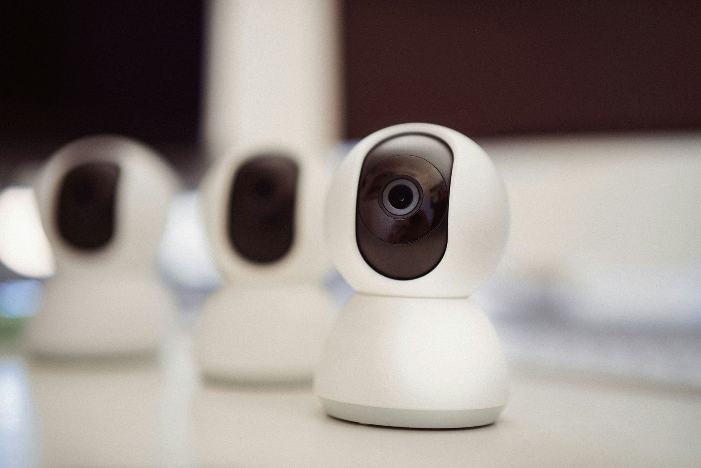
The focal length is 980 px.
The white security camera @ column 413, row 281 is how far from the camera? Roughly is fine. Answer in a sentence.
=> From the lens, the white security camera @ column 413, row 281 is about 39 cm away.
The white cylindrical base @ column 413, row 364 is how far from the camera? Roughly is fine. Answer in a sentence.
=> From the lens, the white cylindrical base @ column 413, row 364 is about 38 cm away.
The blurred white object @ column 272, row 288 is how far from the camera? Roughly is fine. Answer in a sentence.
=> From the lens, the blurred white object @ column 272, row 288 is about 48 cm away.
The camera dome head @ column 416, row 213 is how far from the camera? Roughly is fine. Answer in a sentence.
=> From the lens, the camera dome head @ column 416, row 213 is about 38 cm away.
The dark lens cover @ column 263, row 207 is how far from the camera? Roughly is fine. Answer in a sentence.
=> From the lens, the dark lens cover @ column 263, row 207 is about 47 cm away.
